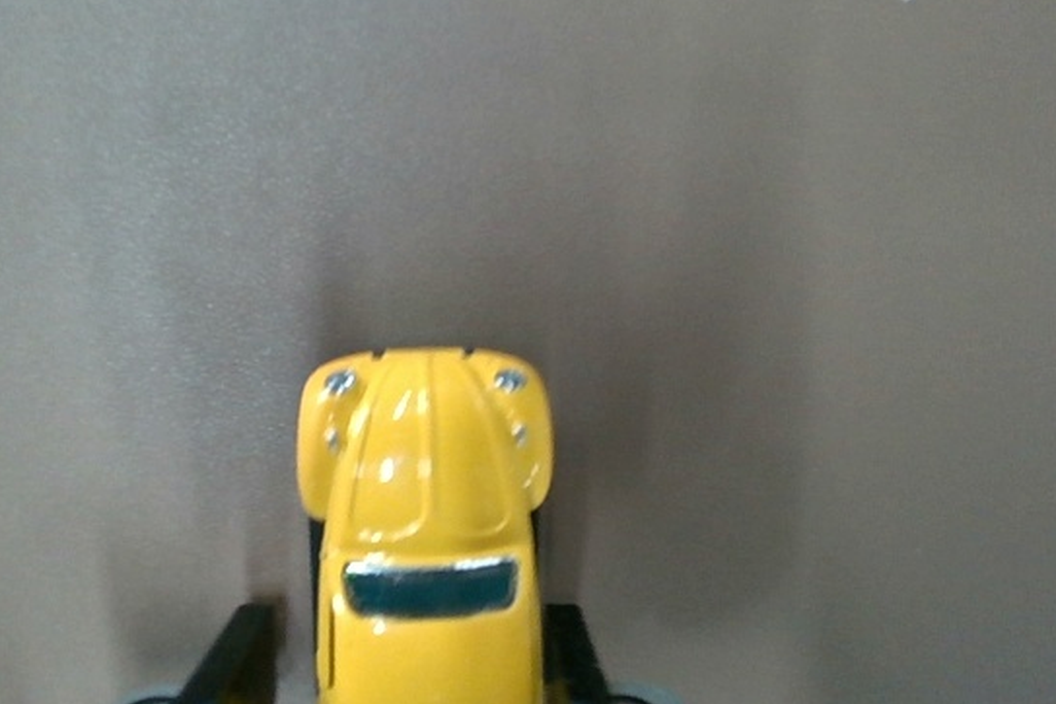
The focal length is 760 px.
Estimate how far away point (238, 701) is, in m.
0.133
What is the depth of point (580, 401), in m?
0.153
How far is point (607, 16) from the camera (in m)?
0.146
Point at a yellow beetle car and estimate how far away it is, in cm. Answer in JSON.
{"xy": [424, 444], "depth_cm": 11.6}
